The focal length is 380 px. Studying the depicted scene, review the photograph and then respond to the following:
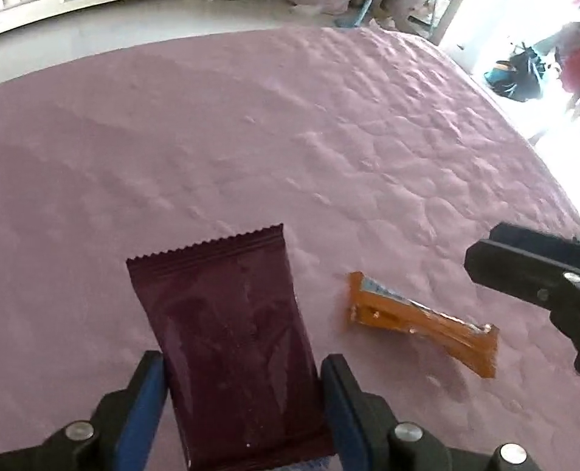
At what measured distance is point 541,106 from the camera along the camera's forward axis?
1537mm

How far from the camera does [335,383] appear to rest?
0.302 feet

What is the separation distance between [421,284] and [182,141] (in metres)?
0.20

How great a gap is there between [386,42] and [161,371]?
1.617ft

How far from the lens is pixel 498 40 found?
140.6 cm

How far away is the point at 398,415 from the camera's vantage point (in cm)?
19.3

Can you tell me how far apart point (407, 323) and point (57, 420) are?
198 millimetres

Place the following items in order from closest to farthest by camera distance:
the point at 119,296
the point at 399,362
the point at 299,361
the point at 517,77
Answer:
the point at 299,361 < the point at 119,296 < the point at 399,362 < the point at 517,77

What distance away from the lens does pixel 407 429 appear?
0.07m

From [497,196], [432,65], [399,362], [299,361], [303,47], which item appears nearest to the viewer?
[299,361]

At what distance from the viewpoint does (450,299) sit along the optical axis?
0.809 feet

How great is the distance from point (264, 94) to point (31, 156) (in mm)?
200

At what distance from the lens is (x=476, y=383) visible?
217 millimetres

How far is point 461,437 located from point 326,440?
0.16 metres

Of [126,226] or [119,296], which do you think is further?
[126,226]

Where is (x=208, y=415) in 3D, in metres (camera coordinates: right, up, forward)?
(-0.022, -0.052, 0.096)

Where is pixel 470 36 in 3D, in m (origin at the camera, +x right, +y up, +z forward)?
(0.883, 0.942, 1.436)

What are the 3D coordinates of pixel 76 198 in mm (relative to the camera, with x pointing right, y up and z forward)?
(-137, 26, 212)

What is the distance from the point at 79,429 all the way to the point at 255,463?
5.3 centimetres

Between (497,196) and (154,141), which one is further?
(497,196)

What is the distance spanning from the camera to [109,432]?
0.216ft

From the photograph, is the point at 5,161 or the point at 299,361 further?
the point at 5,161

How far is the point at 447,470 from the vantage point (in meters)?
0.06
